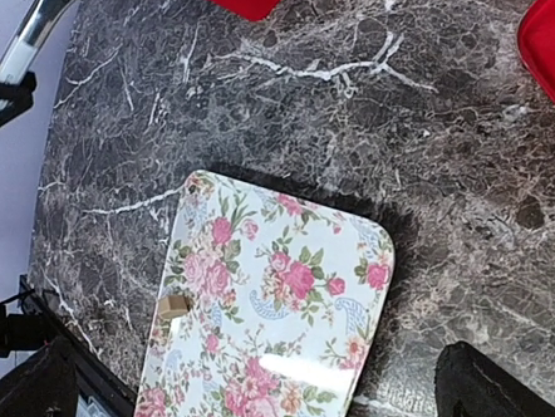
For the fingers to line up with the floral tray @ (250, 374), the hand should shift 0.4 cm to the left.
For the fingers to point right at the floral tray @ (250, 374), the wrist-cam view says move down.
In this image, the depth of the floral tray @ (250, 374) is roughly 29.6 cm.
